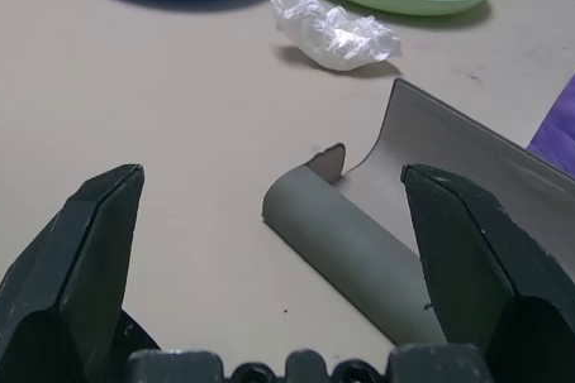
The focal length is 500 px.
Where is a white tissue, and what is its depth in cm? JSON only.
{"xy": [342, 42], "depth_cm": 33.7}
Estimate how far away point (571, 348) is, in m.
0.069
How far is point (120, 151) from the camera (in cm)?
25.6
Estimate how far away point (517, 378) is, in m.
0.079
